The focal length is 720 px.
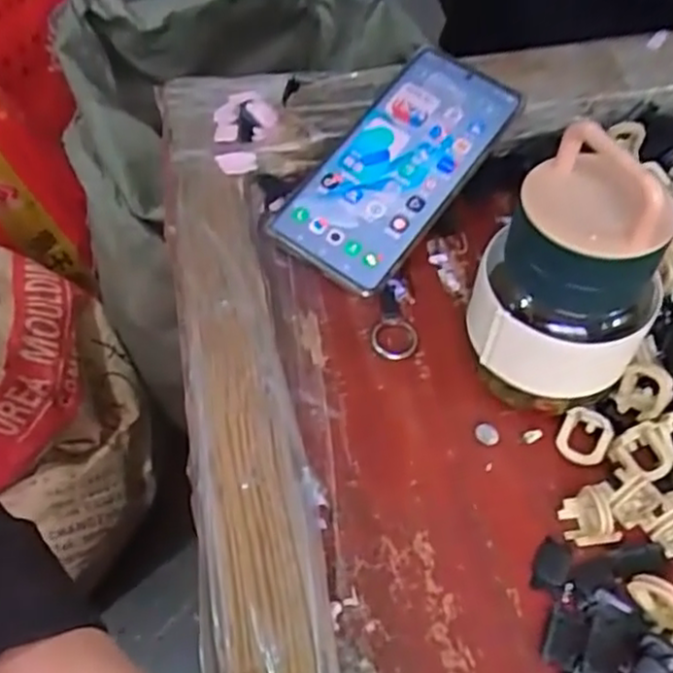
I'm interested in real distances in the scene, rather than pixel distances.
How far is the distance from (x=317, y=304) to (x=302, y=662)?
18.3 cm

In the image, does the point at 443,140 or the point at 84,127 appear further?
the point at 84,127

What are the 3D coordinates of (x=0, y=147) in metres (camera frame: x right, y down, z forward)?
(-0.401, -0.226, 0.840)

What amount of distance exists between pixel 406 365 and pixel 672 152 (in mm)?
200

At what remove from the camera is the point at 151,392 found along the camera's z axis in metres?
0.878

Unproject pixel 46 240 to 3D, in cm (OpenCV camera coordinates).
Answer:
(-38.0, -12.6, 92.4)

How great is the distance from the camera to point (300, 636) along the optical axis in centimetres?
27.6

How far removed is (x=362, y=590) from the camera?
301 mm

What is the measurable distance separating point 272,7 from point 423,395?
60.1 centimetres

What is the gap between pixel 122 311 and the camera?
0.827 m

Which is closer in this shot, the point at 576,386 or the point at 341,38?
the point at 576,386

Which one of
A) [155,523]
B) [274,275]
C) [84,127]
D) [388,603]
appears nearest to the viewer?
[388,603]

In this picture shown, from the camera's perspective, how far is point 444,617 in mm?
296

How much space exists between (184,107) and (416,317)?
0.218 metres

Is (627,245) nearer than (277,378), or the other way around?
(627,245)

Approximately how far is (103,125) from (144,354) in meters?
0.273

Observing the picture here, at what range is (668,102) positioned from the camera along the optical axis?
1.484ft

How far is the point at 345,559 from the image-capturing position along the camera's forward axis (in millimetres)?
308

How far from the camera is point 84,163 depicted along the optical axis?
0.712 m

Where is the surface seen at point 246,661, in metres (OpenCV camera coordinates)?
(-0.034, 0.122, 0.269)

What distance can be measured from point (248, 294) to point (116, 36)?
0.529 meters

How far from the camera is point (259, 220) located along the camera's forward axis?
40.4 centimetres

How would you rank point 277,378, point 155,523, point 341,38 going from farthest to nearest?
1. point 155,523
2. point 341,38
3. point 277,378
